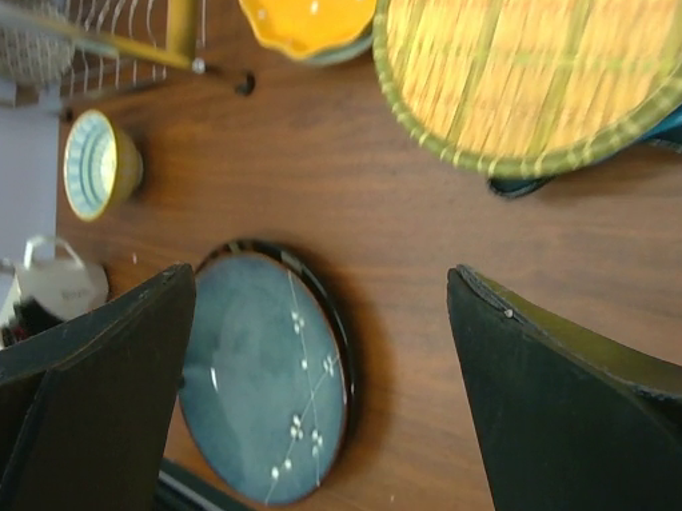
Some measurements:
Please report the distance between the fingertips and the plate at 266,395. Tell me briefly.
The plate at 266,395 is 34.4 cm away.
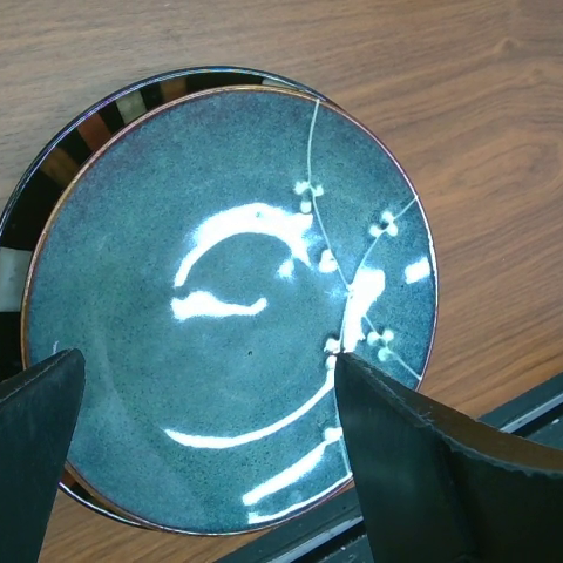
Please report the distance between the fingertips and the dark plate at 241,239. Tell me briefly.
The dark plate at 241,239 is 8.8 cm away.
